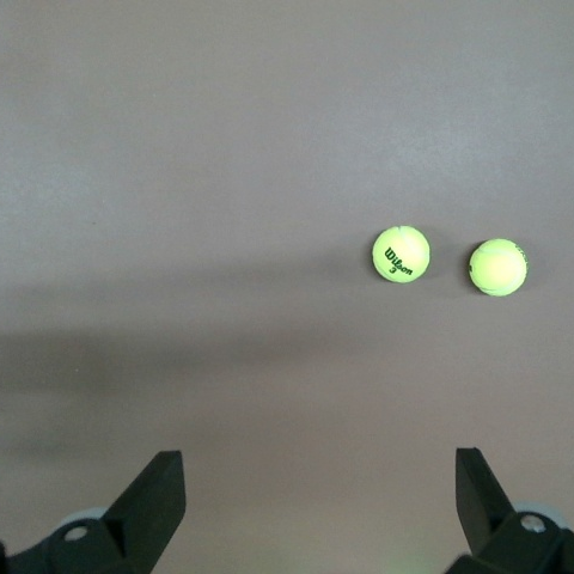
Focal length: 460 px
L/R of the tennis ball at pixel (402, 250) w.r.t. gripper	Right
Hand cam up/down from the gripper axis for the tennis ball at pixel (402, 250)	Up
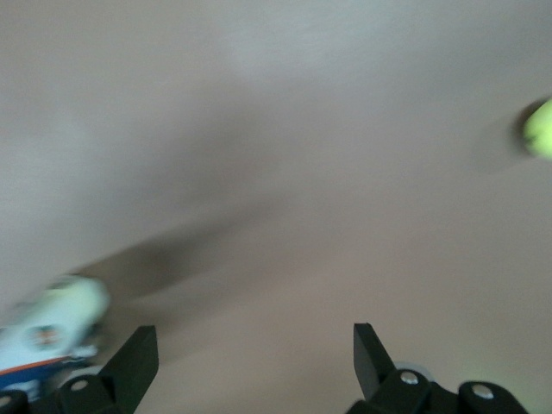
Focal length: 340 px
L/R of the tennis ball w.r.t. gripper	Right
Hand cam up/down from the gripper axis for the tennis ball	Up
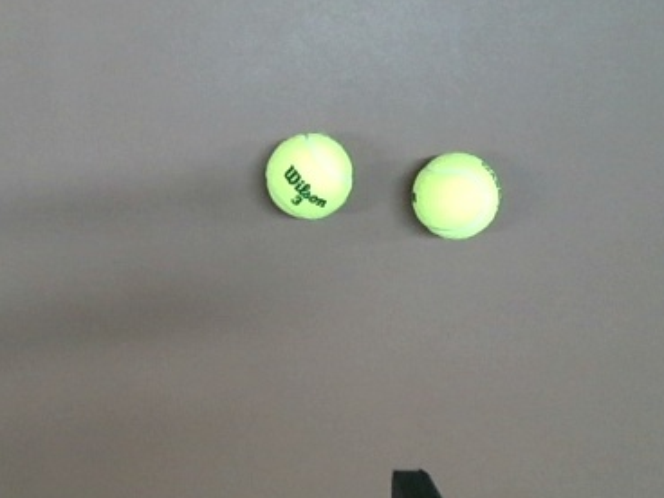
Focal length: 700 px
L/R of the tennis ball at pixel (311, 168) w.r.t. gripper	Right
Hand cam up/down from the gripper axis for the tennis ball at pixel (311, 168)	Up
